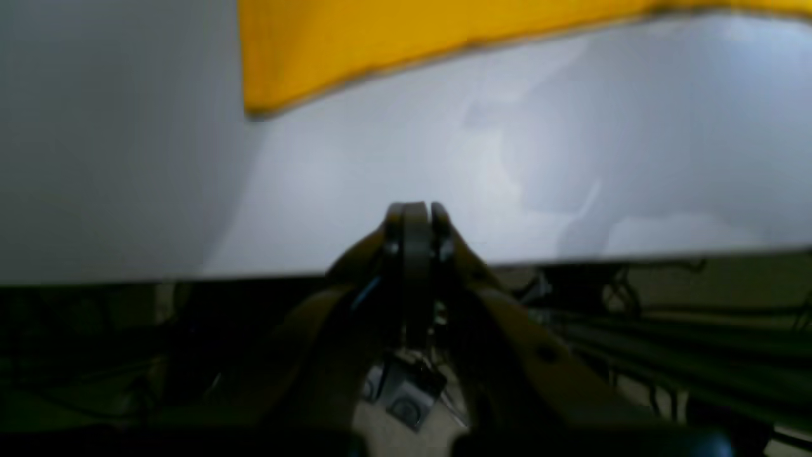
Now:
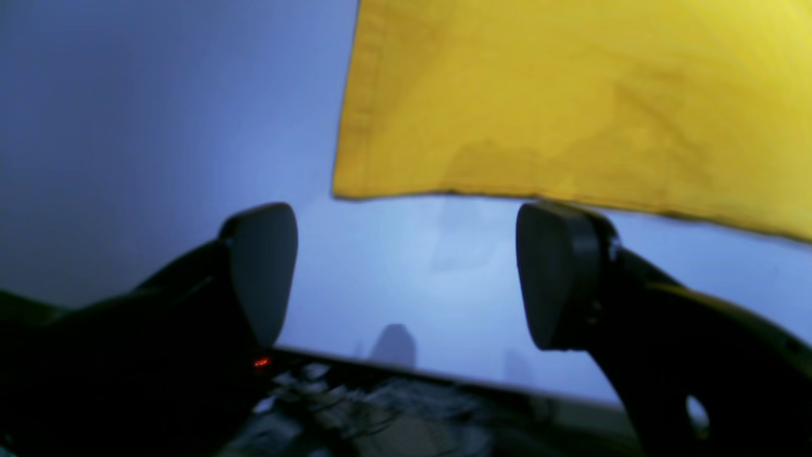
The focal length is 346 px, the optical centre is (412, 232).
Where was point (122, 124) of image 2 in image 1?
[79, 107]
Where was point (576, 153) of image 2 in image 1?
out of view
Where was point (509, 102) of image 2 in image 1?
out of view
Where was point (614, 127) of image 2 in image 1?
out of view
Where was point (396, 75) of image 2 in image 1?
out of view
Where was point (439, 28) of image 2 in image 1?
out of view
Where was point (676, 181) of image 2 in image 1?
out of view
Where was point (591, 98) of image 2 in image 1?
out of view
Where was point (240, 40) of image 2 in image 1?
out of view
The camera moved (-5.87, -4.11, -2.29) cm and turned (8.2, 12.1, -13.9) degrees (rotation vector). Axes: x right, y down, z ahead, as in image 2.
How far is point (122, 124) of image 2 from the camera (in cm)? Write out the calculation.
In image 1: (79, 107)
Lens distortion: small
Corrected for the turn = (79, 107) rotated by (-8.2, -12.1, 13.9) degrees = (-21, 37)
Parallax in x = -21 - 122 = -143 px
Pixels from centre = -21 - 412 = -433 px
Depth = (focal length · move right - pixels from centre · move ahead) / parallax = (346 · (-5.87) - (-433) · (-2.29)) / (-143) = (-2031.02 - 991.57) / (-143) = -3022.59 / (-143) = 21.1 cm
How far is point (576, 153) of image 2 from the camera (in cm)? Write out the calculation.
In image 1: out of view, so can't triangulate
Estimated depth ≈ 23.6 cm
